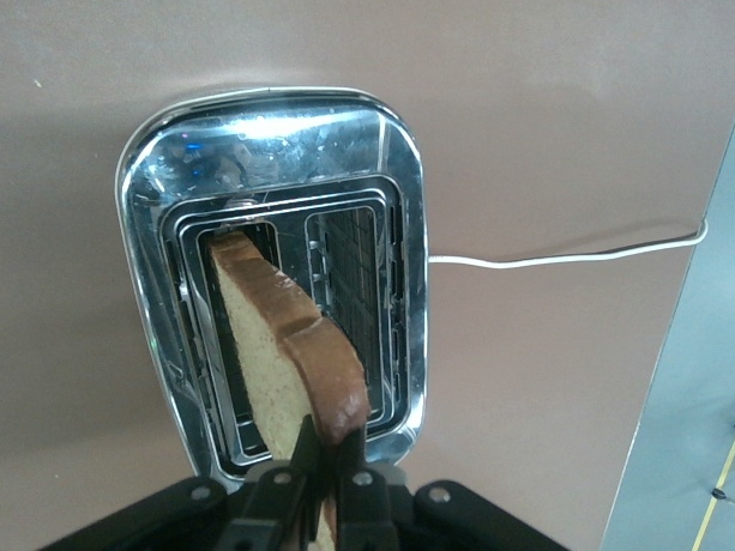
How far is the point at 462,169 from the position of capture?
1.510 feet

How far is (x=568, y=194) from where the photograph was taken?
519 mm

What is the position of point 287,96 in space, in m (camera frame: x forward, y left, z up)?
(0.214, 0.037, 0.083)

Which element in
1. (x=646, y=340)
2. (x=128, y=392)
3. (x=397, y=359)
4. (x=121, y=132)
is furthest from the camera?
(x=646, y=340)

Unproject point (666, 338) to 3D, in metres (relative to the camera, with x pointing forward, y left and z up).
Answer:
(0.680, -0.442, -0.093)

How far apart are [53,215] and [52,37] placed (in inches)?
4.89

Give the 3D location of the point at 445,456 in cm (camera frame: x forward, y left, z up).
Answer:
(60.2, -10.2, -23.7)

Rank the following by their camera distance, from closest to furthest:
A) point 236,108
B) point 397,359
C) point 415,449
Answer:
point 236,108
point 397,359
point 415,449

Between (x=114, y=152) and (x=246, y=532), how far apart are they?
0.340 meters

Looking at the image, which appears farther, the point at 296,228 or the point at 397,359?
the point at 397,359

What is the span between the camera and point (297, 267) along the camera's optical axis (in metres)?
0.245

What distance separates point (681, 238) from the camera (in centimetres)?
61.0

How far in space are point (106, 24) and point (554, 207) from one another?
0.450 metres

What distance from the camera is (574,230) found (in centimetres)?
54.1

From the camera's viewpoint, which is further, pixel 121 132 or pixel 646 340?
pixel 646 340

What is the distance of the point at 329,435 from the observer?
140mm

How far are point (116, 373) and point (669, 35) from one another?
2.127ft

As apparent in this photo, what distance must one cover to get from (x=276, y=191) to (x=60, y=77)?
0.224 metres

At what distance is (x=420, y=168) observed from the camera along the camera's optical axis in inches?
9.54

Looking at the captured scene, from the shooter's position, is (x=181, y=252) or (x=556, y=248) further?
(x=556, y=248)

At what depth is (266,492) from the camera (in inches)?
4.43

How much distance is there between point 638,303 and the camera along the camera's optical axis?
24.69 inches

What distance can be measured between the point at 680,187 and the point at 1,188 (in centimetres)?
70.1
